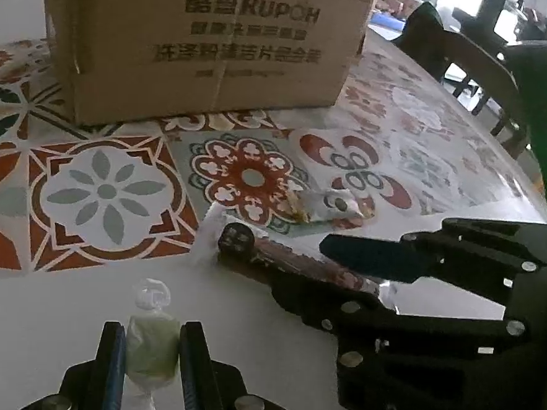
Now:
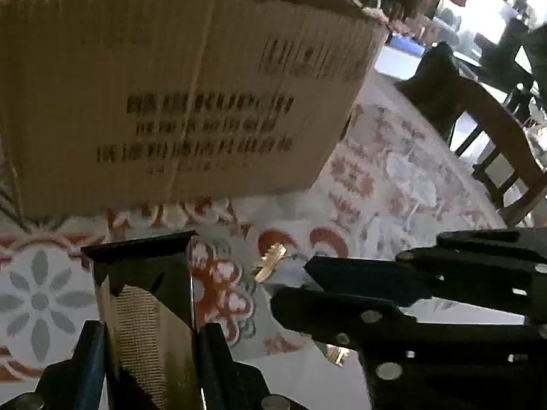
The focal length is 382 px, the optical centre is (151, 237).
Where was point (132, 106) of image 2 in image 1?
[190, 4]
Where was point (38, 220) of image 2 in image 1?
[91, 127]
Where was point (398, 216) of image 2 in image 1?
[412, 133]
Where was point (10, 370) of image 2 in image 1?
[84, 255]
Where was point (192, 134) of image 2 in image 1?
[239, 37]
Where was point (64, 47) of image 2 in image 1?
out of view
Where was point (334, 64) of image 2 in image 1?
out of view
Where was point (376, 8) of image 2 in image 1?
out of view
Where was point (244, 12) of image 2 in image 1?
out of view
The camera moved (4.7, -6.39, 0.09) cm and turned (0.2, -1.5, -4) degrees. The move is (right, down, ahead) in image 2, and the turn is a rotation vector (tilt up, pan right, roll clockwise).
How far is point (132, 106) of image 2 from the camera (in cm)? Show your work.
In image 1: (190, 4)
Lens distortion: too large to triangulate
Estimated depth ≈ 19.0 cm
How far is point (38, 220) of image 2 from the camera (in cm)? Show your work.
In image 1: (91, 127)
Lens distortion: small
Without the rotation = (91, 127) rotated by (-0.2, 1.5, 4) degrees = (109, 125)
Parallax in y = 125 − 220 = -95 px
Pixels from centre = 125 − 237 = -112 px
Depth = (focal length × move down − pixels from centre × move ahead) ÷ parallax = (382 × (-6.39) − (-112) × 0.09) ÷ (-95) = (-2440.98 − (-10.08)) ÷ (-95) = -2430.9 ÷ (-95) = 25.6 cm
